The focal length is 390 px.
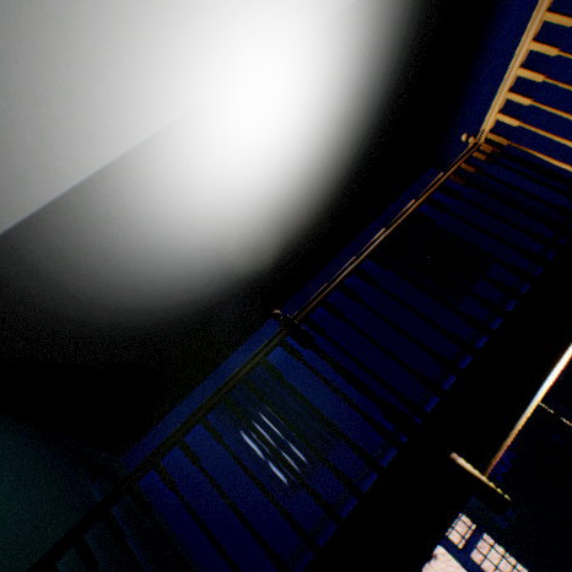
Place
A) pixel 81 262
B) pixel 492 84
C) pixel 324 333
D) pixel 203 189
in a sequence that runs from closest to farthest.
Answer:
pixel 324 333
pixel 81 262
pixel 203 189
pixel 492 84

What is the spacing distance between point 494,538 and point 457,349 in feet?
10.1

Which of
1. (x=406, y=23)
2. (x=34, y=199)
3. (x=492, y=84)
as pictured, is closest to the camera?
(x=34, y=199)

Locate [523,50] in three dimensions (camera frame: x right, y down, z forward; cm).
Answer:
(170, -170, 300)

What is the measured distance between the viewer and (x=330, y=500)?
6.57m

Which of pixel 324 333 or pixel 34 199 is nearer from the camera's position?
pixel 324 333

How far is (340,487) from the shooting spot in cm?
667

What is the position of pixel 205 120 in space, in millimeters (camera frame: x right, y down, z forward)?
(-814, -1646, 3853)

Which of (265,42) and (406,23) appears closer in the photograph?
(265,42)

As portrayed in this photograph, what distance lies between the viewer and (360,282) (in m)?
8.72

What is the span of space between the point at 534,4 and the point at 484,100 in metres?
1.79

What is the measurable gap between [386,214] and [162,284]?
21.2 feet

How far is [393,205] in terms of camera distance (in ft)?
32.3

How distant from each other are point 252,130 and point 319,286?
4.73 metres

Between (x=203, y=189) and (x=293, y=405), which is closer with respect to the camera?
(x=203, y=189)

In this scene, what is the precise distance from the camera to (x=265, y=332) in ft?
26.8

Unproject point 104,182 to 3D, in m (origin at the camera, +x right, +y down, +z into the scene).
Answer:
(-1.63, -0.93, 3.37)

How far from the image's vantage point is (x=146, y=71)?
10.1 ft

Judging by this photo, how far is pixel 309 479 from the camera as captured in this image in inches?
265

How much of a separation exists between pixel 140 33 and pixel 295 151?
2769 millimetres

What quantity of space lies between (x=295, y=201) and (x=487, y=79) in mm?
5138

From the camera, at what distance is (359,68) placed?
5.35 metres

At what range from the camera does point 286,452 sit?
6.80 meters
